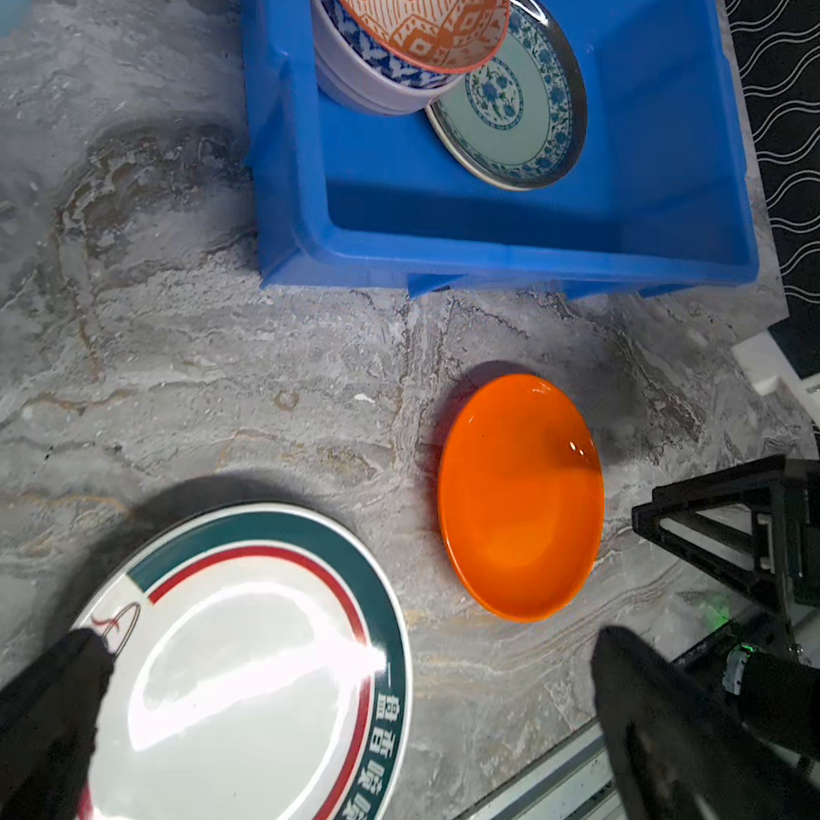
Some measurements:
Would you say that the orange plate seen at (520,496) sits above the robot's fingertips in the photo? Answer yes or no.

yes

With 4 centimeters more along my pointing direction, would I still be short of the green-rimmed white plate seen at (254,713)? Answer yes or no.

yes

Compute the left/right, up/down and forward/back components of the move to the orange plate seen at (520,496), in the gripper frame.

right: 121 millimeters, down: 154 millimeters, forward: 220 millimeters

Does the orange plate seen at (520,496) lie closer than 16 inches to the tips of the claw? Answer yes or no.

yes

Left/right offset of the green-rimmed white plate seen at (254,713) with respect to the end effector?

left: 46 millimeters

